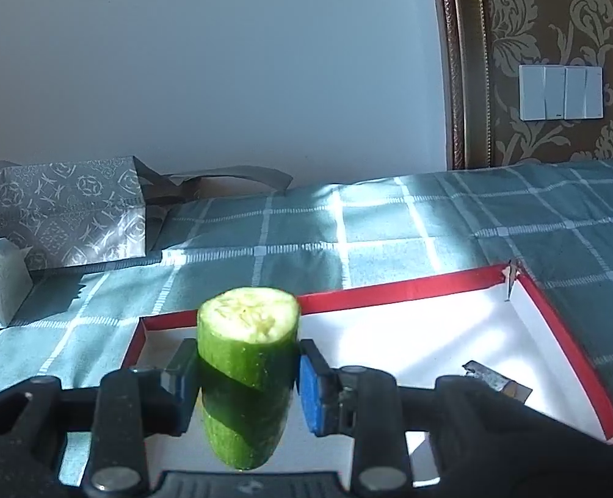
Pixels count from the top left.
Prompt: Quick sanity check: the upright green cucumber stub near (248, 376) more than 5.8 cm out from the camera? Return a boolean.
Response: true

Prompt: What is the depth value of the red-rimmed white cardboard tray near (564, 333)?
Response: It's 27.6 cm away.

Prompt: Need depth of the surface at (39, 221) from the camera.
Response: 47.2 cm.

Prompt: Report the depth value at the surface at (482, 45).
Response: 59.2 cm, roughly.

